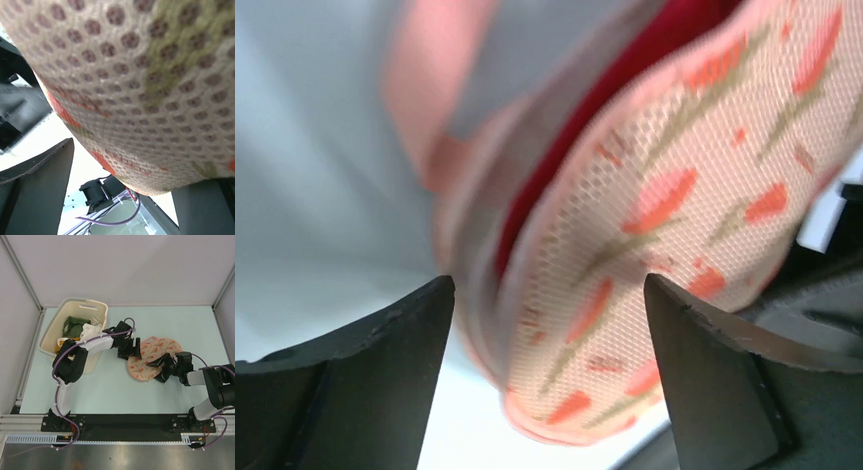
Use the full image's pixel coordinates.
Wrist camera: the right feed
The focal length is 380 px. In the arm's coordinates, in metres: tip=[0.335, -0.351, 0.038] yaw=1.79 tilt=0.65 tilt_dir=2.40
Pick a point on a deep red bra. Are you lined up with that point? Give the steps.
Deep red bra: at (626, 71)
Going straight down, the gripper lands at: (550, 276)
Offset right in the picture ≈ 0.026 m
Offset up in the picture ≈ 0.073 m
Picture right, in the arm's axes = (cos(yaw), sin(yaw)) = (cos(1.79), sin(1.79)) = (-0.217, 0.976)
Picture up, in the arm's axes = (-sin(yaw), cos(yaw)) = (-0.976, -0.217)
Move = offset right * picture right + offset up * picture up = 0.026 * (-0.217, 0.976) + 0.073 * (-0.976, -0.217) = (-0.077, 0.010) m
New position = tip + move = (0.335, -0.351) + (-0.077, 0.010) = (0.258, -0.341) m
Distance to move = sqrt((-0.077)^2 + 0.010^2) = 0.078 m
Lined up (within 0.02 m)? 0.078 >= 0.02, so no
